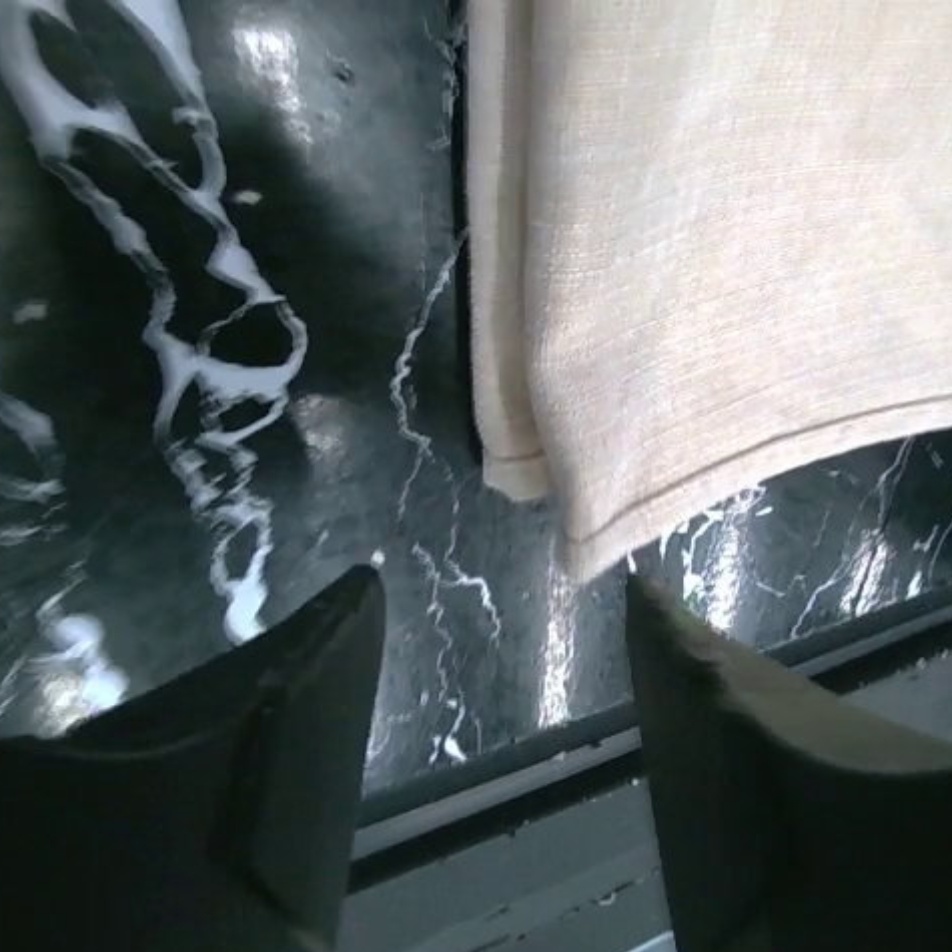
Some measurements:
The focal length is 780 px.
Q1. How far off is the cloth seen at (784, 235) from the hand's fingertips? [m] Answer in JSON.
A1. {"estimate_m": 0.107}

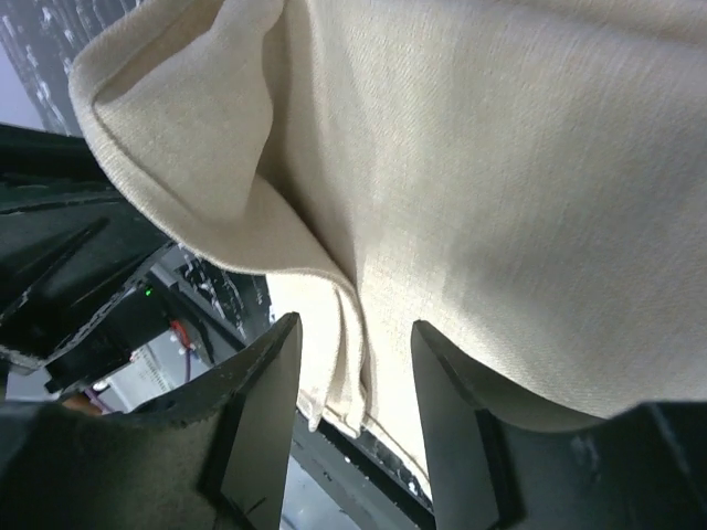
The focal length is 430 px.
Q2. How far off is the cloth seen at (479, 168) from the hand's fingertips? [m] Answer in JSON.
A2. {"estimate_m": 0.066}

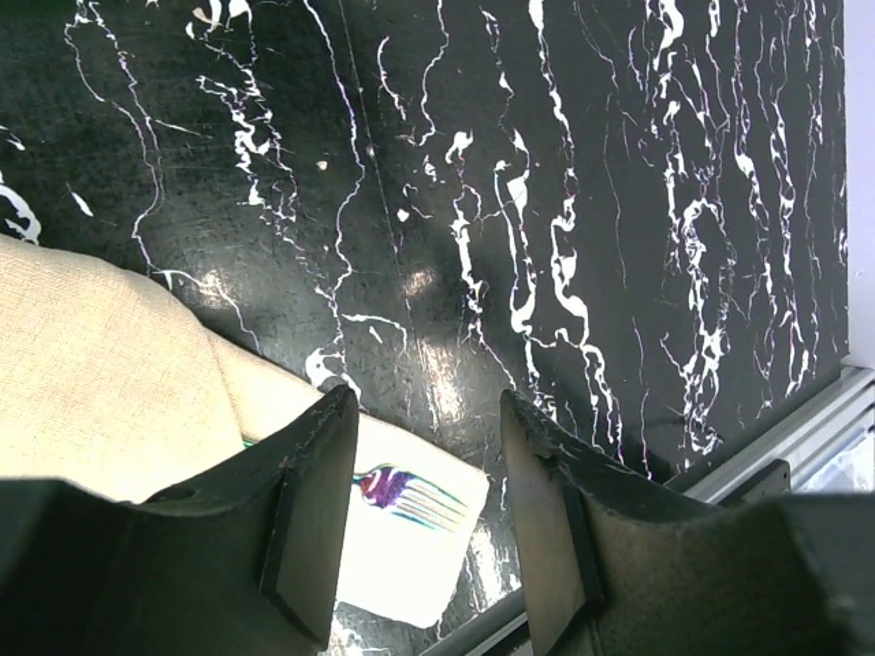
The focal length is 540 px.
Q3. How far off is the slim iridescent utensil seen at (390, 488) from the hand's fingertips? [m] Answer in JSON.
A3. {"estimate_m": 0.142}

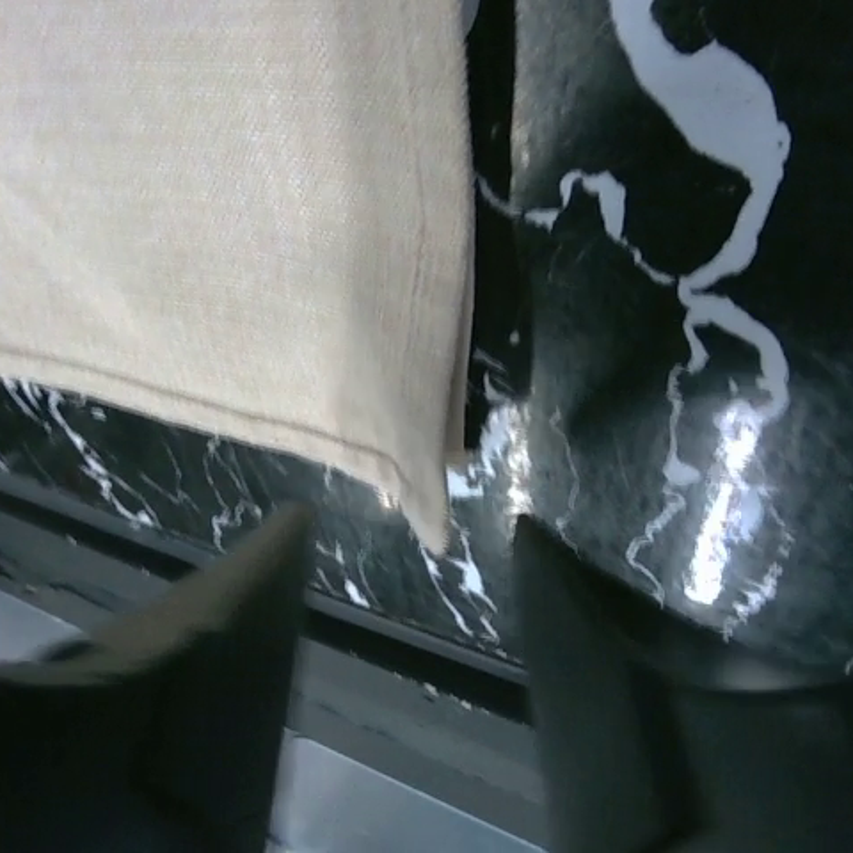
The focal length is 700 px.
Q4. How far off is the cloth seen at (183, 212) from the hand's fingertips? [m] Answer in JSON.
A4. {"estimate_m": 0.082}

